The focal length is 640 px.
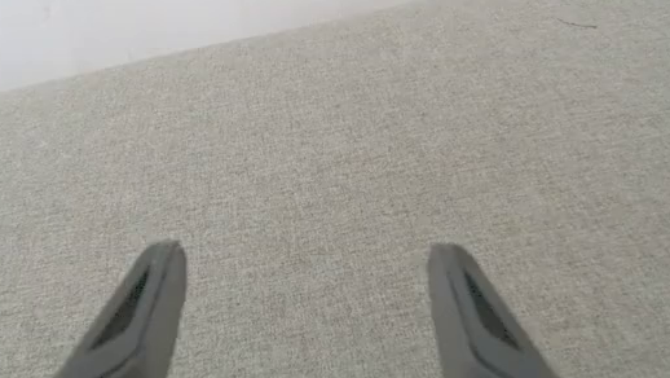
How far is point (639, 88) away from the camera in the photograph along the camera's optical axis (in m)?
0.300

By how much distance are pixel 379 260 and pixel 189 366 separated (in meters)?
0.076

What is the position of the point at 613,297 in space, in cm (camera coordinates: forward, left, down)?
(21.5, -9.2, 3.6)

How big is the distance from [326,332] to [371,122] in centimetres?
11.7

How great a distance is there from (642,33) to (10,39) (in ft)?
1.493

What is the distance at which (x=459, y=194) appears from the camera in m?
0.256

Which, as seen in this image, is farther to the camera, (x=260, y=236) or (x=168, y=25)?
(x=168, y=25)

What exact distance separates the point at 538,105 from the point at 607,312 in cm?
11.5

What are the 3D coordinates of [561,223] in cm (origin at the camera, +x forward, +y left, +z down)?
(24.0, -8.4, 1.3)

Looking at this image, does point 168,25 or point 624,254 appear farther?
point 168,25

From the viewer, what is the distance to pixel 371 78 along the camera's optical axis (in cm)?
33.1

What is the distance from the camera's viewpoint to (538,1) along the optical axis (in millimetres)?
382

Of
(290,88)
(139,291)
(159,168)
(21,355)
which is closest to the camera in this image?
(139,291)

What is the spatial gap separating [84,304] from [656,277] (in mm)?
203

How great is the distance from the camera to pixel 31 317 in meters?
0.233

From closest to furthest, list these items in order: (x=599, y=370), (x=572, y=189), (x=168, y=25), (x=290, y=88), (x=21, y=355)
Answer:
(x=599, y=370)
(x=21, y=355)
(x=572, y=189)
(x=290, y=88)
(x=168, y=25)

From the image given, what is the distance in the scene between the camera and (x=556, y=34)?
346 millimetres

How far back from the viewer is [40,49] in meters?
0.511

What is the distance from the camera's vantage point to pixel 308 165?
27.9 centimetres

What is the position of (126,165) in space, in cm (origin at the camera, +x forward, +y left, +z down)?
(29.7, 9.9, -1.1)

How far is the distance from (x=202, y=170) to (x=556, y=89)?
169 millimetres

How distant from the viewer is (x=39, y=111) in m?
0.359

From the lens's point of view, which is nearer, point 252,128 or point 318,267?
point 318,267
